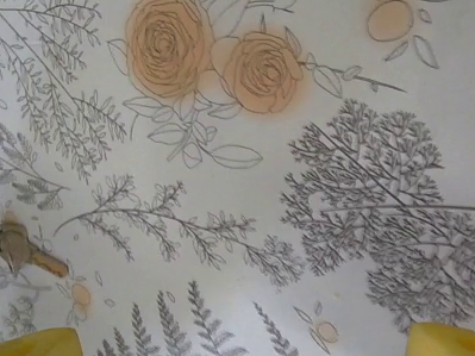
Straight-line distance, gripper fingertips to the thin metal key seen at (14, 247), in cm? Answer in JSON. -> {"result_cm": 19.5}
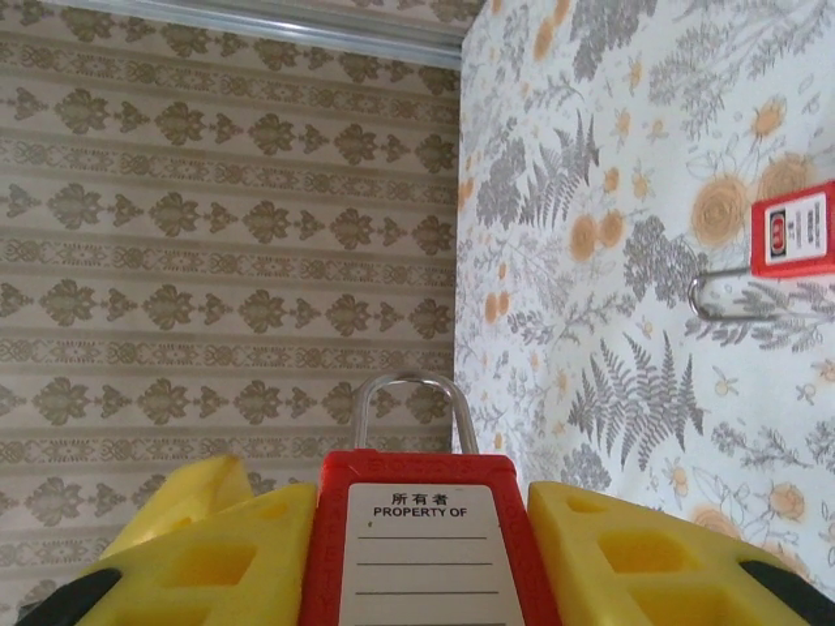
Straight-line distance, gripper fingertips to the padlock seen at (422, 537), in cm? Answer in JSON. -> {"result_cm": 1.3}
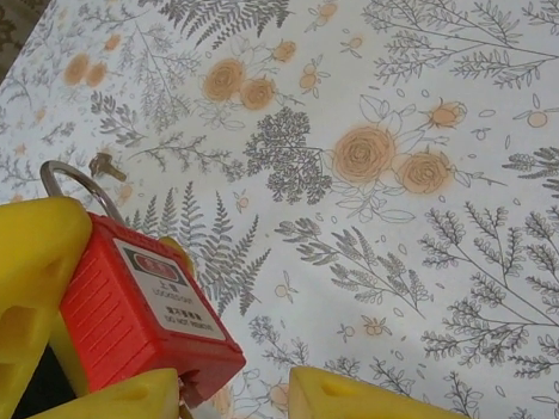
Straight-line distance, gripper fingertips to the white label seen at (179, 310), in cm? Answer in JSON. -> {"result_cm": 2.7}
